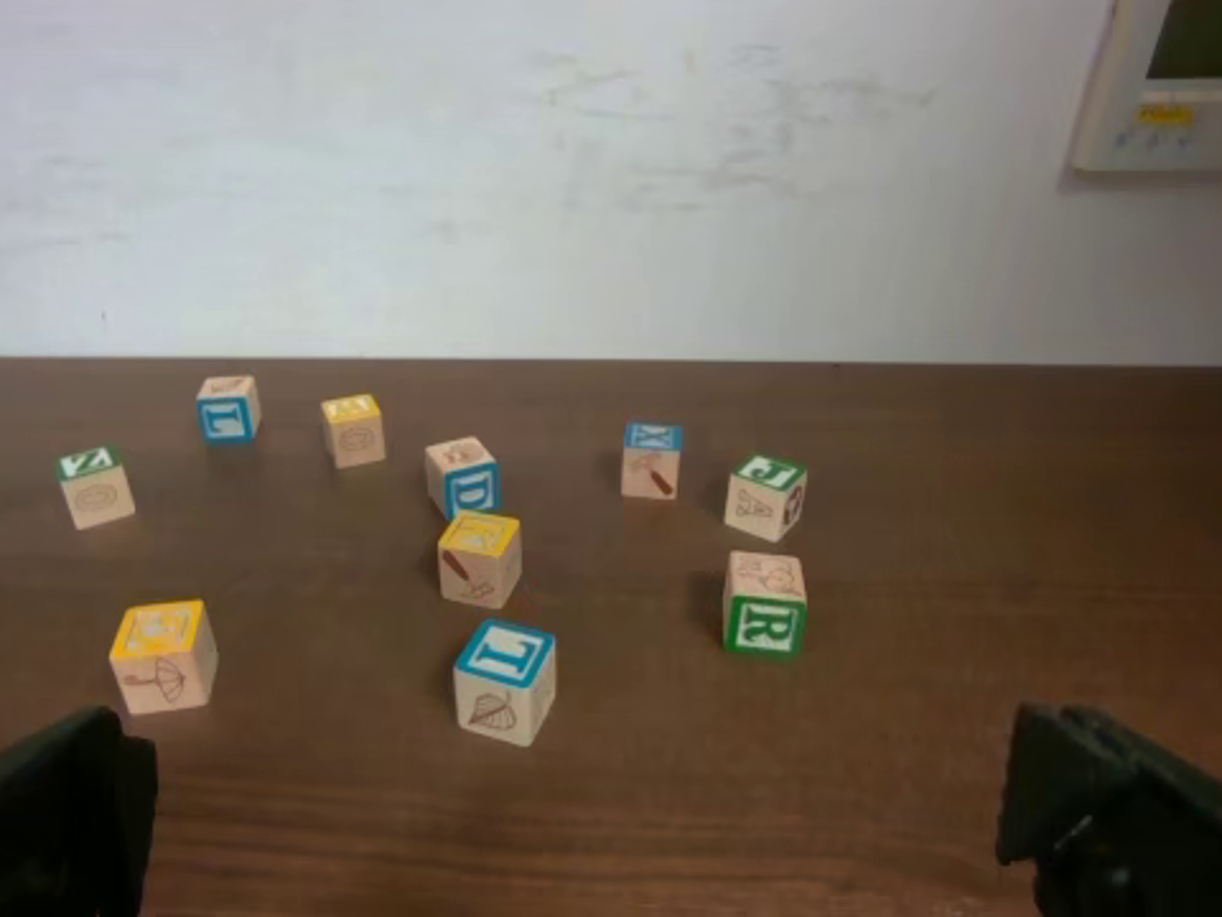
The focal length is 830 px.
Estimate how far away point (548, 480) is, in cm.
48.1
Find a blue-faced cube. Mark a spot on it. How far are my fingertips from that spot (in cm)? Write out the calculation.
Where the fingertips would meet: at (533, 759), depth ≈ 9.5 cm
Blue-faced cube: at (459, 467), depth ≈ 43.2 cm
Forward = object depth − fingertip depth = 43.2 − 9.5 = 33.7 cm
Right of the fingertips ≈ -3.9 cm
Down from the fingertips ≈ -2.9 cm
Straight-line distance = √(forward² + right² + down²) = √(33.7² + (-3.9)² + (-2.9)²) = 34.0 cm
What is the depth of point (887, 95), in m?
0.559
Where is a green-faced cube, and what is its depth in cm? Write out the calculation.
Position in the image: (765, 482)
Opposite edges: (756, 534), (775, 460)
Size in pixels = √((775 − 756)² + (534 − 460)²) = 76 px
Real size ≈ 4.0 cm
Distance = focal length × real size ÷ size in pixels = 830 × 4.0 ÷ 76 = 43.7 cm
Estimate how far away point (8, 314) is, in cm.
63.1
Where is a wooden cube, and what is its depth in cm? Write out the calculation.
Position in the image: (166, 653)
Opposite edges: (156, 604), (171, 710)
Size in pixels = √((171 − 156)² + (710 − 604)²) = 107 px
Real size ≈ 4.2 cm
Distance = focal length × real size ÷ size in pixels = 830 × 4.2 ÷ 107 = 32.6 cm
